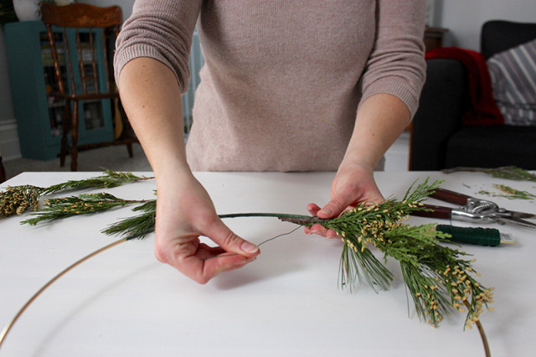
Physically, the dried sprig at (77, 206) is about 0.21 m in length.
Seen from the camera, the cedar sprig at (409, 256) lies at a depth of 0.80 m.
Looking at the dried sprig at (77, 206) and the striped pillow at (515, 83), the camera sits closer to the dried sprig.
